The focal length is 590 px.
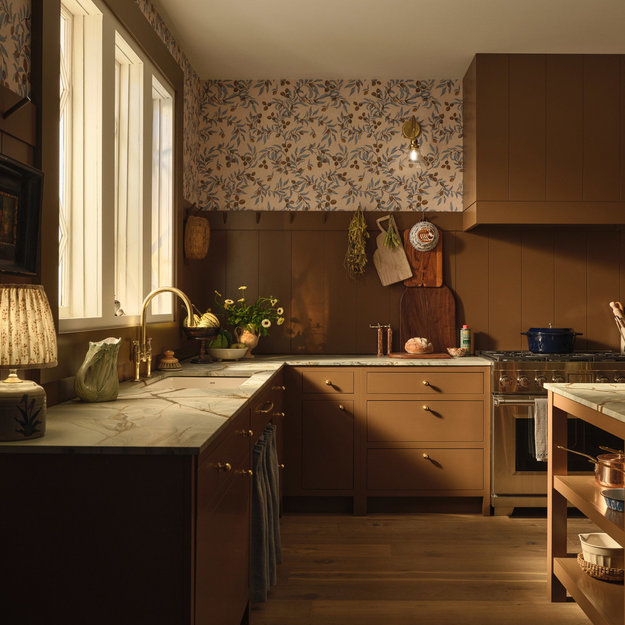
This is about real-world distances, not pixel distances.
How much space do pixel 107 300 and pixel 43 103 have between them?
0.84 metres

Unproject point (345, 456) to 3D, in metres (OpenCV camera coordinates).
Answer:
(0.19, 0.82, 3.38)

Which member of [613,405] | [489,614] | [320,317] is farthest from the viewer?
[320,317]

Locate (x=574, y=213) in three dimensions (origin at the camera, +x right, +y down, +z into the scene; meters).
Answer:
(1.53, -0.58, 3.48)

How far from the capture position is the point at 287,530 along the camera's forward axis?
312 centimetres

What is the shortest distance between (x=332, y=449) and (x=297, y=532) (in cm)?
50

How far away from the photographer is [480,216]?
3.52m

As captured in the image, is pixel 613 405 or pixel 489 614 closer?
pixel 613 405

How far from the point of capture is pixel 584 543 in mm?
2191

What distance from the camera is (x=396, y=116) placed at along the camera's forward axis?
3.94 meters

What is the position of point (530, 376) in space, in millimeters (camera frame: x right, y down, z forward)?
(1202, 353, 3279)

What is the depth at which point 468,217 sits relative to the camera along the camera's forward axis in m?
3.74

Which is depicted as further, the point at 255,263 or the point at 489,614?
the point at 255,263

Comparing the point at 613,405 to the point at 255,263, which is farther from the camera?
the point at 255,263

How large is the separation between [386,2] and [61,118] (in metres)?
1.68

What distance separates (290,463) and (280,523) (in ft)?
1.10

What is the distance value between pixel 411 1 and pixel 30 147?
2020mm

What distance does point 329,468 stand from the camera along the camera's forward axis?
11.1 ft

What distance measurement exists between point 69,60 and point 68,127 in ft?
0.87

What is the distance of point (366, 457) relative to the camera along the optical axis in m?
3.38

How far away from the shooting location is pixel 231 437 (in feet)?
5.61

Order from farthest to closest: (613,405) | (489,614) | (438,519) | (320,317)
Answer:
(320,317), (438,519), (489,614), (613,405)

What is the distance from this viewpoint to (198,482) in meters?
1.32
